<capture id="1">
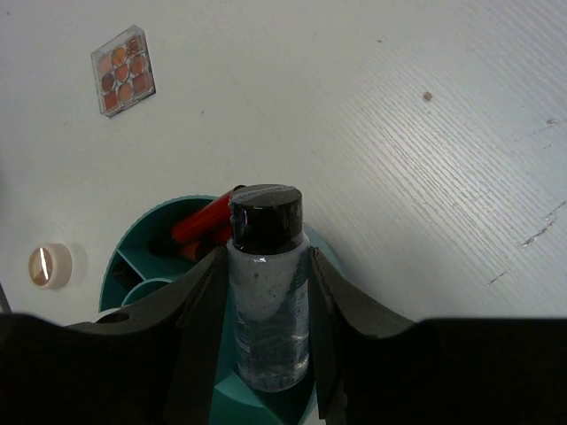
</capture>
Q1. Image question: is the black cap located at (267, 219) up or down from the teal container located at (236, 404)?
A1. up

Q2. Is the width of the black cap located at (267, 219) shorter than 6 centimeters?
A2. yep

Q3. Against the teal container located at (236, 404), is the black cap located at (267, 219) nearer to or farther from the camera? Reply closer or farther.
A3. closer

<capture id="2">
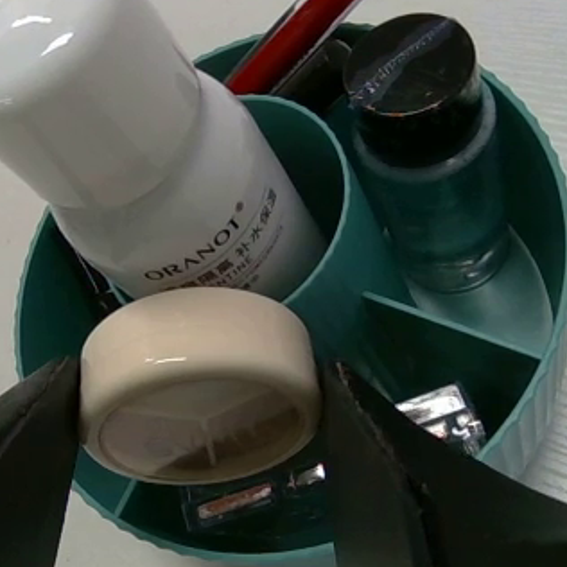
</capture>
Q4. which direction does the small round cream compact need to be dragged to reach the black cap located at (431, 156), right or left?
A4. right

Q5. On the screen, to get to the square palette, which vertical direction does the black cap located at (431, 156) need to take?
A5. down

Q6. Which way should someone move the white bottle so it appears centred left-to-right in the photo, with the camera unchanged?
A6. right

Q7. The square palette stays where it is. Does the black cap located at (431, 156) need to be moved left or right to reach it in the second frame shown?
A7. left

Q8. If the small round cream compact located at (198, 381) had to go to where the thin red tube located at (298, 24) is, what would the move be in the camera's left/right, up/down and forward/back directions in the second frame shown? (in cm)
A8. 2.4 centimeters right, then 8.9 centimeters up, then 6.0 centimeters forward

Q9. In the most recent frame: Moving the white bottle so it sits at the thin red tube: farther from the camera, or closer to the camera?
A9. farther

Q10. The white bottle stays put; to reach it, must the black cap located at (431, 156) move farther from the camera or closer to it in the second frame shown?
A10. closer

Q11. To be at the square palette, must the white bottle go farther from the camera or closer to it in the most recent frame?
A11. farther

